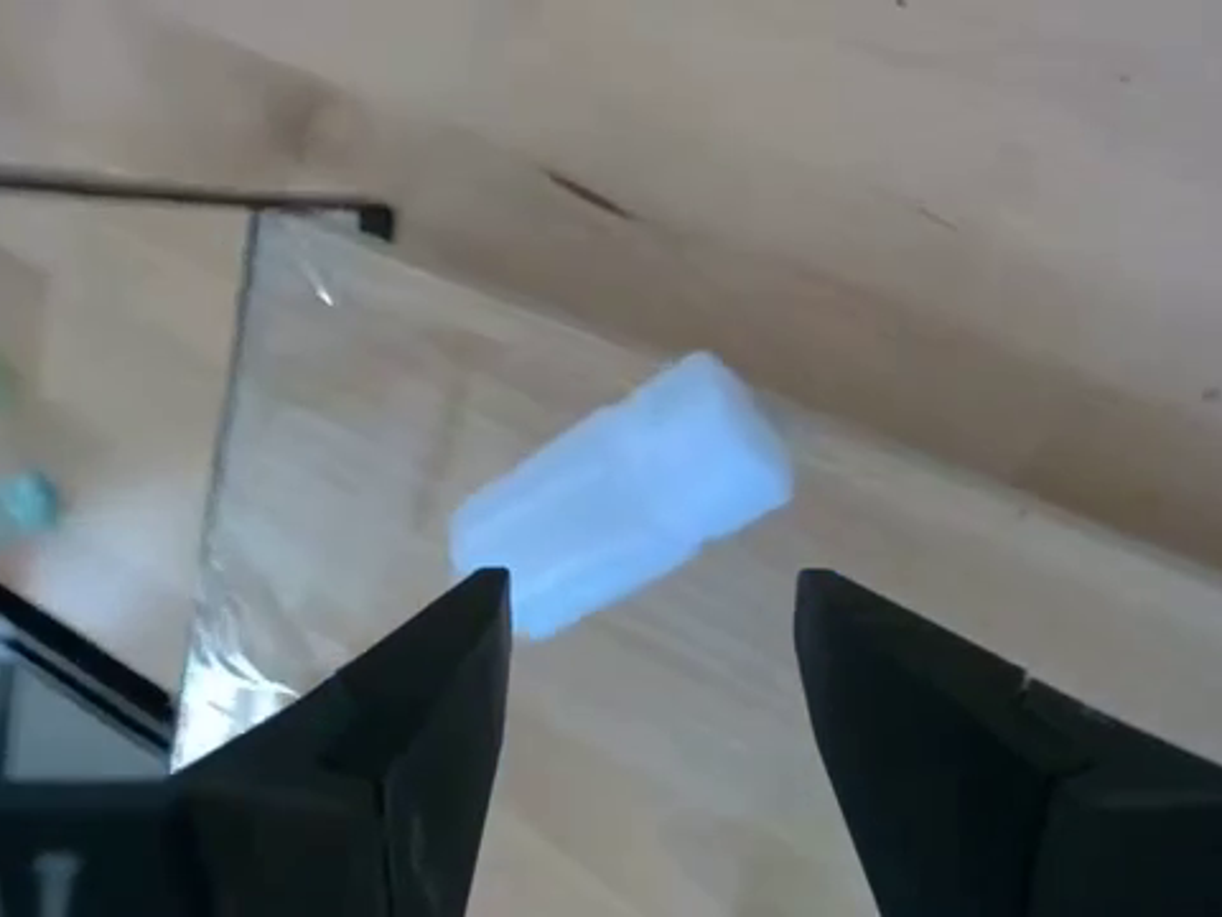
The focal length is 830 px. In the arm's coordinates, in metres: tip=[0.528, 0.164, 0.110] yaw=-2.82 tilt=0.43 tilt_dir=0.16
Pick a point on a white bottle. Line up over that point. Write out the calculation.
White bottle: pixel (668, 469)
Going straight down, the gripper lands at: (749, 496)
Offset right in the picture: about -0.014 m
Offset up in the picture: about 0.003 m
Picture right, in the arm's axes = (cos(yaw), sin(yaw)) = (cos(-2.82), sin(-2.82)) = (-0.949, -0.316)
Picture up, in the arm's axes = (-sin(yaw), cos(yaw)) = (0.316, -0.949)
Move = offset right * picture right + offset up * picture up = -0.014 * (-0.949, -0.316) + 0.003 * (0.316, -0.949) = (0.014, 0.002) m
Target = tip + move = (0.528, 0.164) + (0.014, 0.002) = (0.542, 0.166) m
Distance to move = sqrt(0.014^2 + 0.002^2) = 0.014 m
Already lined up (within 0.02 m)? 0.014 < 0.02, so yes
